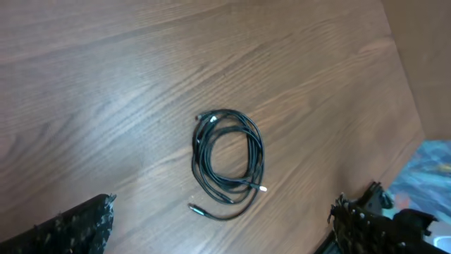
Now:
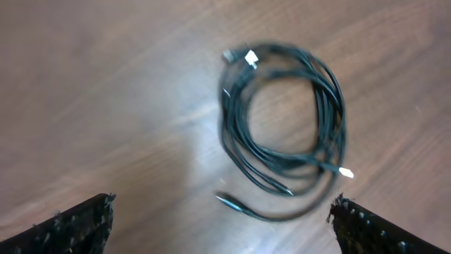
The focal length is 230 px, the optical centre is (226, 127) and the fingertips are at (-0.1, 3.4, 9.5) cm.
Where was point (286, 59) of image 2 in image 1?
[233, 120]
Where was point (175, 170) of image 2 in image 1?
[163, 191]
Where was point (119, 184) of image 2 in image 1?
[126, 202]
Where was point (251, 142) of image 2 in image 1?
[211, 172]
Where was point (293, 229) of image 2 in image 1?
[233, 224]
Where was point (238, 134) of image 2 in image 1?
[204, 166]
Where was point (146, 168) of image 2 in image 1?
[146, 191]
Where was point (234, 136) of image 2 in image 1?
[201, 168]
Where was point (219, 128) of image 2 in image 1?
[192, 163]
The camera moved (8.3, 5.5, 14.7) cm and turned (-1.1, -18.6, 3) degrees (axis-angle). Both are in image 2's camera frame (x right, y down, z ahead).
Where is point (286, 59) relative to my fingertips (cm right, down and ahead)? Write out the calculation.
In image 1: (233, 120)
Lens distortion: small
Without the rotation = (233, 120) rotated by (1.1, 18.6, -3) degrees = (311, 112)
Shift in y = 112 − 59 = 53 px
Pixels from centre = 112 − 127 = -15 px
Depth = (focal length × move down − pixels from centre × move ahead) ÷ shift = (230 × 5.5 − (-15) × 14.7) ÷ 53 = (1265 − (-220.5)) ÷ 53 = 1485.5 ÷ 53 = 28.0 cm
Right of the camera = (x − centre x) × depth ÷ focal length = (286 − 226) × 28.0 ÷ 230 = 7.3 cm
Down from the camera = (y − centre y) × depth ÷ focal length = (59 − 127) × 28.0 ÷ 230 = -8.3 cm
Offset = (right, down, depth) − fingertips = (7.3, -8.3, 28.0) − (-0.1, 3.4, 9.5) = (7.4, -11.7, 18.5) cm
If I closed now, would that point be between the fingertips? no
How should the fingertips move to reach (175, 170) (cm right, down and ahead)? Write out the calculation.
In image 1: (163, 191)
Lens distortion: small
Without the rotation = (163, 191) rotated by (1.1, 18.6, -3) degrees = (242, 185)
Shift in x = 242 − 175 = 67 px
Pixels from centre = 242 − 226 = 16 px
Depth = (focal length × move right − pixels from centre × move ahead) ÷ shift = (230 × 8.3 − 16 × 14.7) ÷ 67 = (1909 − 235.2) ÷ 67 = 1673.8 ÷ 67 = 25.0 cm
Right of the camera = (x − centre x) × depth ÷ focal length = (175 − 226) × 25.0 ÷ 230 = -5.5 cm
Down from the camera = (y − centre y) × depth ÷ focal length = (170 − 127) × 25.0 ÷ 230 = 4.7 cm
Offset = (right, down, depth) − fingertips = (-5.5, 4.7, 25.0) − (-0.1, 3.4, 9.5) = (-5.4, 1.3, 15.5) cm
If I closed now, would that point be between the fingertips? no
